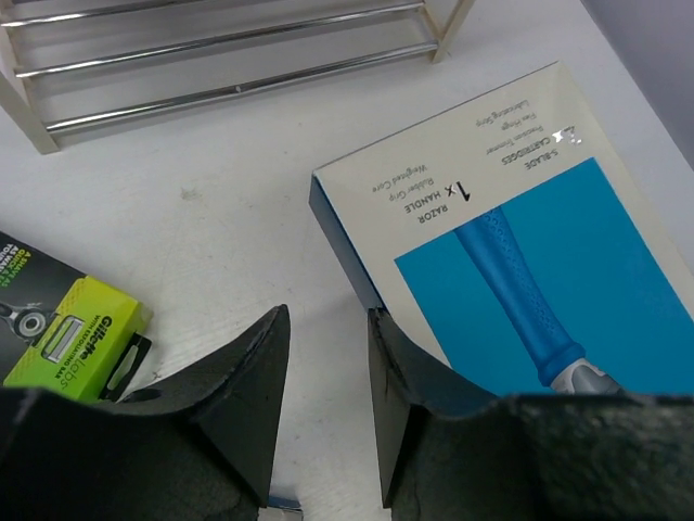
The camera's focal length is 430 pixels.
Operator: Does moving the black-and-lime pack to the image centre require increasing its x-coordinate?
Robot: Yes
Operator: After mirroring the image top-to-bottom, is the black-and-lime pack on the right or left side?
Robot: Left
